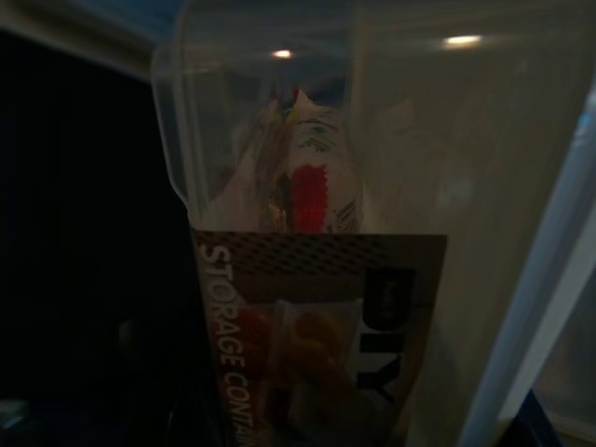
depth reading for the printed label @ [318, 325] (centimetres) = 7.2
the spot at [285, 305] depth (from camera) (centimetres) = 7.2
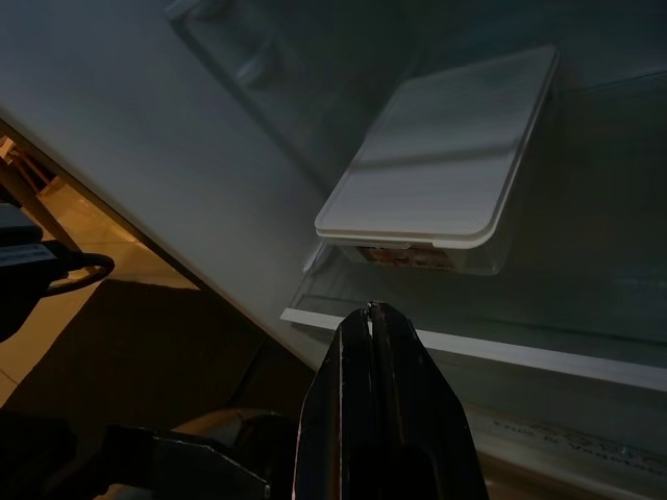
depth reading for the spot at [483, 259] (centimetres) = 24.8
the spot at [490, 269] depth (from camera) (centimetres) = 25.4
